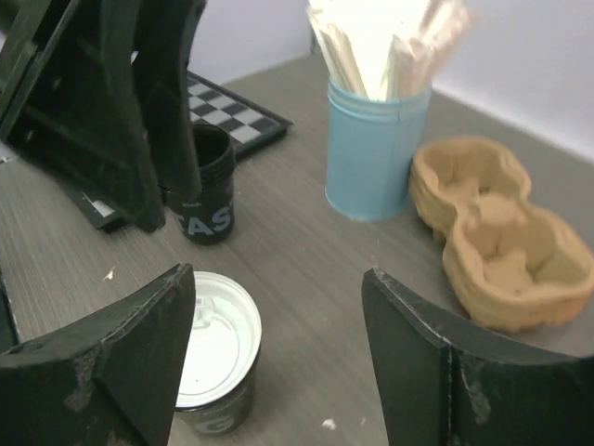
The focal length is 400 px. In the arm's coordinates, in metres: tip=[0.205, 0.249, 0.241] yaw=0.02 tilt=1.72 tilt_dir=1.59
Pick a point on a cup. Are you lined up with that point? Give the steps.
Cup: at (204, 216)
Going straight down, the gripper lands: below the picture
Gap right in the picture ≈ -0.086 m
Gap up in the picture ≈ 0.223 m
Picture right, in the arm's axes = (cos(yaw), sin(yaw)) = (cos(0.02), sin(0.02)) = (1.000, 0.020)
Picture up, in the arm's axes = (-sin(yaw), cos(yaw)) = (-0.020, 1.000)
Move = gap right × picture right + gap up × picture up = -0.086 × (1.000, 0.020) + 0.223 × (-0.020, 1.000) = (-0.090, 0.221) m
Target = tip + move = (0.205, 0.249) + (-0.090, 0.221) = (0.115, 0.470) m
Distance to move = √((-0.090)² + 0.221²) = 0.239 m
Lined up (within 0.02 m)? 0.239 ≥ 0.02, so no
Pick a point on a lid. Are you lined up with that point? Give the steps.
Lid: at (223, 346)
Going straight down, the gripper lands: below the picture
Gap right in the picture ≈ -0.040 m
Gap up in the picture ≈ 0.044 m
Picture right, in the arm's axes = (cos(yaw), sin(yaw)) = (cos(0.02), sin(0.02)) = (1.000, 0.020)
Picture up, in the arm's axes = (-sin(yaw), cos(yaw)) = (-0.020, 1.000)
Move = gap right × picture right + gap up × picture up = -0.040 × (1.000, 0.020) + 0.044 × (-0.020, 1.000) = (-0.041, 0.043) m
Target = tip + move = (0.205, 0.249) + (-0.041, 0.043) = (0.164, 0.292) m
Distance to move = √((-0.041)² + 0.043²) = 0.059 m
Lined up (within 0.02 m)? 0.059 ≥ 0.02, so no
